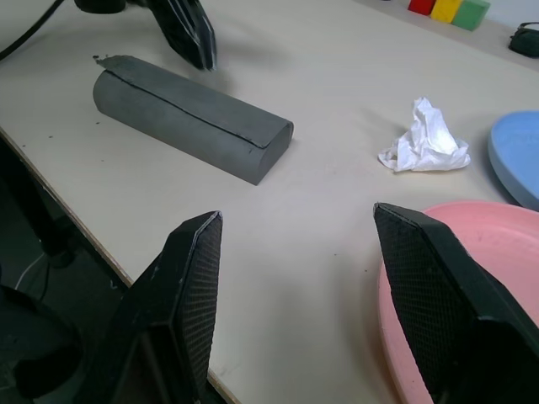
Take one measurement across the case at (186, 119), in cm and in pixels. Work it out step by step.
True size ~ 5.5 cm
Edges: (175, 147), (200, 85)
Size in pixels = sqrt((200 - 175)**2 + (147 - 85)**2) = 67 px
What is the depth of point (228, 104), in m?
0.252
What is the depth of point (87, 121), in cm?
26.6
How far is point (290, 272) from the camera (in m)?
0.194
